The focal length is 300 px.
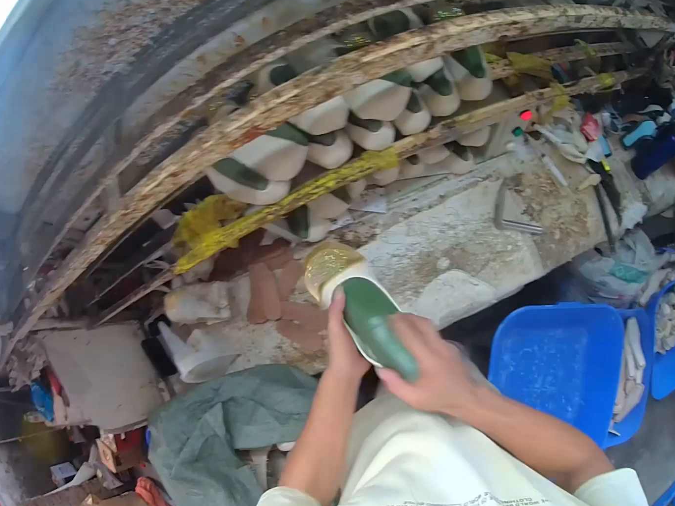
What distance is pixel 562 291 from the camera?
107.7cm

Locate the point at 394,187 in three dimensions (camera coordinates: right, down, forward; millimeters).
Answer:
(145, -169, 758)

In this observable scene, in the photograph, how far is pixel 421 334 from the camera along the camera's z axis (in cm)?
36.1

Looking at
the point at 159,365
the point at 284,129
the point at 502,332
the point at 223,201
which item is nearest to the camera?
the point at 284,129

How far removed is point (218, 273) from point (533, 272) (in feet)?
2.902

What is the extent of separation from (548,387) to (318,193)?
96.6cm

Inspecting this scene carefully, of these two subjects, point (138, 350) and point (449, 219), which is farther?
point (138, 350)

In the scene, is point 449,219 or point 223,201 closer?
point 223,201

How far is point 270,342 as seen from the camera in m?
0.801

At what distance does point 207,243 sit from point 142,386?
56.3cm

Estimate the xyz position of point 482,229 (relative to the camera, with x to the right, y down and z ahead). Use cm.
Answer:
(36.2, -6.2, 69.4)

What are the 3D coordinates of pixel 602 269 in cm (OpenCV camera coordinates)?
(87.1, 3.7, 71.1)

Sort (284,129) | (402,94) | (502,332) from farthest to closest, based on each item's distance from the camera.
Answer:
(502,332) > (284,129) > (402,94)

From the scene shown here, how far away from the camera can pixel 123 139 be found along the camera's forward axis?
1.168 ft

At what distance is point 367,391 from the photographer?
59.8 centimetres

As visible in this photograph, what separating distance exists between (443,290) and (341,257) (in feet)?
1.104

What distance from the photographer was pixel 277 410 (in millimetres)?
625

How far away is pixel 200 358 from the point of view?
2.214ft

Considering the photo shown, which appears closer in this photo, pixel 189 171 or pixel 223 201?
pixel 189 171

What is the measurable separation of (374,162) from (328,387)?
1.196ft

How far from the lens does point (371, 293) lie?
453mm

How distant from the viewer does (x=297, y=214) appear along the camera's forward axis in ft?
2.358

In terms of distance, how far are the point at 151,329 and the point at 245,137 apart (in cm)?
90.5
